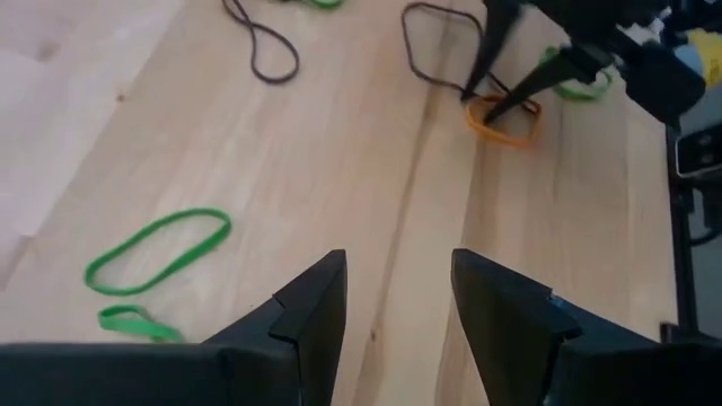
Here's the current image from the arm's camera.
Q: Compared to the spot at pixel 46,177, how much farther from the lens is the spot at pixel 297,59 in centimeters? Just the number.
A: 6.3
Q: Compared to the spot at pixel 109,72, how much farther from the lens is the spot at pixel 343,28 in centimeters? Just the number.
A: 5.7
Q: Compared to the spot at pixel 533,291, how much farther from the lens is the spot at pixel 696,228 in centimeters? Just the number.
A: 22.3
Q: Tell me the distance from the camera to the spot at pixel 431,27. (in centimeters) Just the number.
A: 30.6
